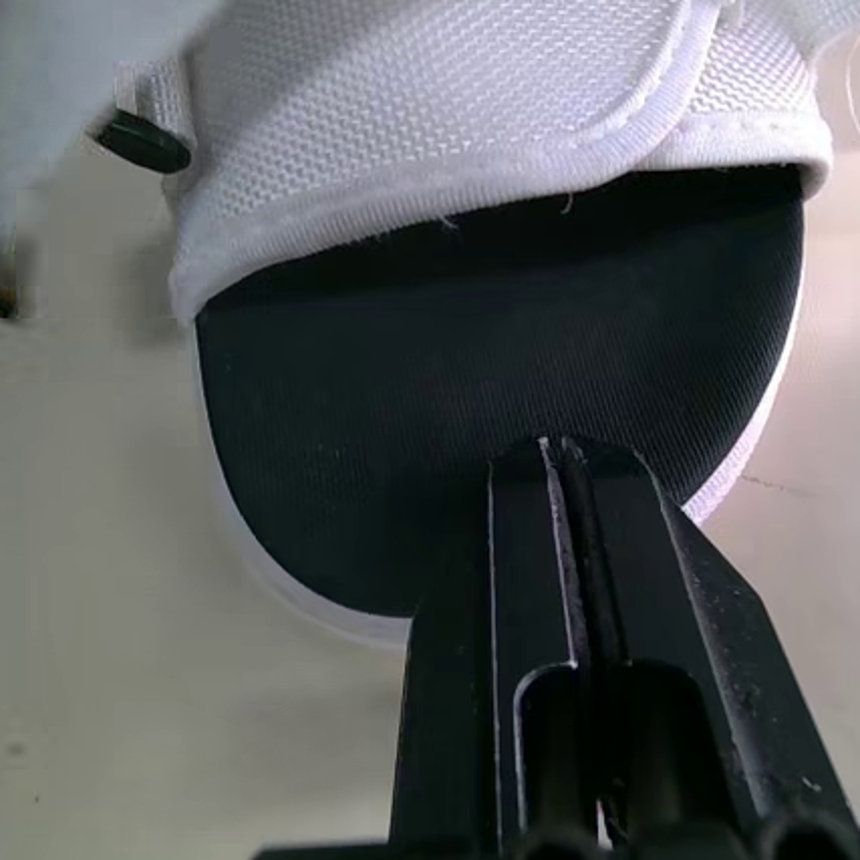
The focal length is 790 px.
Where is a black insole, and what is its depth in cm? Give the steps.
Location: (617, 313)
Opposite edges: (225, 474), (790, 311)
Span in the image = √((790 − 225)² + (474 − 311)²) = 588 px
Physical span ≈ 8.4 cm
Depth = focal length × physical span ÷ span in the image = 790 × 8.4 ÷ 588 = 11.3 cm
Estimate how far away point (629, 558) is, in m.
0.066
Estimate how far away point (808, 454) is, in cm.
10.7
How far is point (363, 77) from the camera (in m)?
0.097
